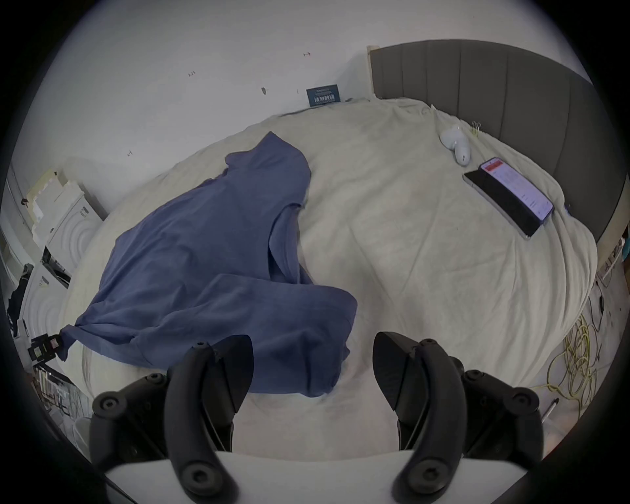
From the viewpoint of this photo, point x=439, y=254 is 0.171 m away.
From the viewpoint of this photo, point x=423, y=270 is 0.166 m away.
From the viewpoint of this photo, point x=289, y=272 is 0.193 m away.
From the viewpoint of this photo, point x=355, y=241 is 0.204 m away.
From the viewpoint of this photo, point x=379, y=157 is 0.296 m away.
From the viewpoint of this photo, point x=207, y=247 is 0.241 m away.
